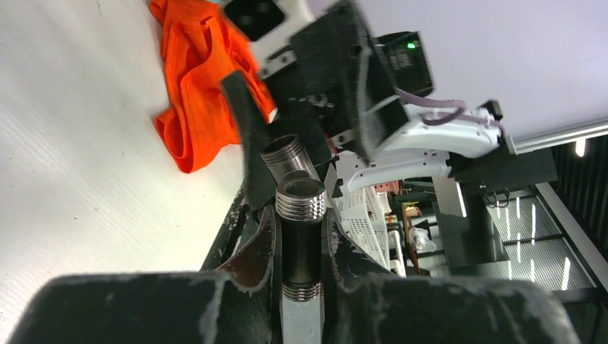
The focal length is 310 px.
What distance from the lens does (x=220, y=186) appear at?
0.487 meters

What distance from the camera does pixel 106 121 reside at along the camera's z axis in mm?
327

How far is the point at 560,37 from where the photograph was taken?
663 mm

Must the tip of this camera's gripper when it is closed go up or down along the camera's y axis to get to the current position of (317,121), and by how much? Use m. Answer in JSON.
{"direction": "up", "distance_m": 0.061}

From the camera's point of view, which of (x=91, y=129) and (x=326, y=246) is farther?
(x=91, y=129)

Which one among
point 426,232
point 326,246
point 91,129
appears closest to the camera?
point 326,246

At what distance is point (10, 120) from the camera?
0.811ft

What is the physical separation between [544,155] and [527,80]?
1.058 ft

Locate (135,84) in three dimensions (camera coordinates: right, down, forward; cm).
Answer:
(-21.2, -10.8, 37.4)

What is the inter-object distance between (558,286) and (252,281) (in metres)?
4.638

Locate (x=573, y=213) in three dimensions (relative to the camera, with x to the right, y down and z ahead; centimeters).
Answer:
(325.7, 49.4, 377.5)

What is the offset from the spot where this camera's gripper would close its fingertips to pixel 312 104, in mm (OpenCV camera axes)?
(5, -74, 102)

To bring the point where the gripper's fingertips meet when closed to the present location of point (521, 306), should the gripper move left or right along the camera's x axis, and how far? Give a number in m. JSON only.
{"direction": "right", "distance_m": 0.026}

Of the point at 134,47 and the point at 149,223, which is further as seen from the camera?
the point at 134,47

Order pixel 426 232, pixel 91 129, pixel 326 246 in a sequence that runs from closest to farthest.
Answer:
1. pixel 326 246
2. pixel 91 129
3. pixel 426 232

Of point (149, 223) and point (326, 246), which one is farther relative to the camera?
point (149, 223)

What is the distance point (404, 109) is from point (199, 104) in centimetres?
32.8

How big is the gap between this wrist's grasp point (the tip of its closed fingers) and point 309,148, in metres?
0.116

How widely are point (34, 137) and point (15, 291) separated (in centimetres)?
12.3

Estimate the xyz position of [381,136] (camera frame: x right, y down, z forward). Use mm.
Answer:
(48, -24, 204)

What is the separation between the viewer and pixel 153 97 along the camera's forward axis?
39.6 centimetres

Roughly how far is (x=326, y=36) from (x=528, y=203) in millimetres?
4850

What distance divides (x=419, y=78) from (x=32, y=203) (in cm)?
35.1

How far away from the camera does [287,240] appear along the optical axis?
10.0 centimetres

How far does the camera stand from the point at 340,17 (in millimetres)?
210

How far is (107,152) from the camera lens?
0.319 m

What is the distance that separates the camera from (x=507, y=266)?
3.814 m
